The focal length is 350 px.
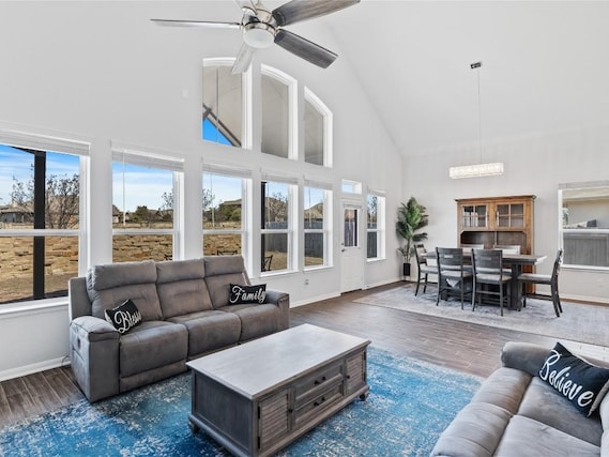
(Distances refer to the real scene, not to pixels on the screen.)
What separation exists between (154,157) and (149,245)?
112 cm

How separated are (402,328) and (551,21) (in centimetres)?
493

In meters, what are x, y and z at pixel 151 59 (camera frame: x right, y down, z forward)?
(-1.87, -2.06, 4.19)

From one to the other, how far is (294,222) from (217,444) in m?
4.39

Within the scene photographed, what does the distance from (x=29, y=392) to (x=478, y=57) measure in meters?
7.55

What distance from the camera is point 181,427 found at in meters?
2.40

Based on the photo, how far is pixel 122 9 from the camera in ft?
12.9

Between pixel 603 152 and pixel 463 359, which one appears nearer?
pixel 463 359

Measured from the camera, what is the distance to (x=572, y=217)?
23.1ft

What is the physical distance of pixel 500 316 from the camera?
5.52 metres

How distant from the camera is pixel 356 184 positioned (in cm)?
778

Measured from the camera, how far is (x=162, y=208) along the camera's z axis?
14.9 ft

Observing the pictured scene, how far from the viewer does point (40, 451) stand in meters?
2.12

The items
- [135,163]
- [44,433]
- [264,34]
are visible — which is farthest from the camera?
[135,163]

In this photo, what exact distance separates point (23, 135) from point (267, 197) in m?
3.39

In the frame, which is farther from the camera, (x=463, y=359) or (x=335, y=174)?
(x=335, y=174)

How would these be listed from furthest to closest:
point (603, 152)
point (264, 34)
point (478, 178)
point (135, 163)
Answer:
point (478, 178) → point (603, 152) → point (135, 163) → point (264, 34)

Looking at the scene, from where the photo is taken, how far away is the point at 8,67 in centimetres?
319

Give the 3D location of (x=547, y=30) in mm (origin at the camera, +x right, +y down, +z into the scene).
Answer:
(3609, -2949, 5334)

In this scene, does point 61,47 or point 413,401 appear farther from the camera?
point 61,47

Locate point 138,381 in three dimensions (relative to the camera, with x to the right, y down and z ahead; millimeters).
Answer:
(-1416, 1303, 2925)

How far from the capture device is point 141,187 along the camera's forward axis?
170 inches

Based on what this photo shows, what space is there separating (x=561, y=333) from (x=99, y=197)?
597 cm
